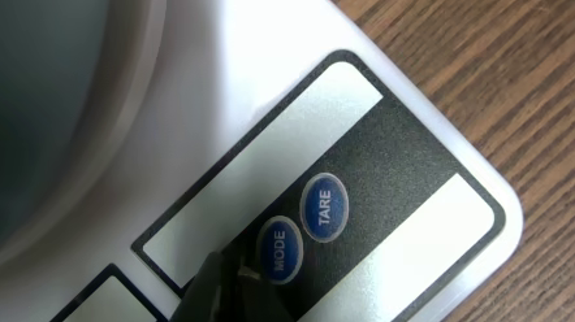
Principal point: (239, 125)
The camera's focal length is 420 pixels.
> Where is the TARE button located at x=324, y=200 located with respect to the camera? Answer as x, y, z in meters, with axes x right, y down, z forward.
(0.020, 0.017, 0.096)
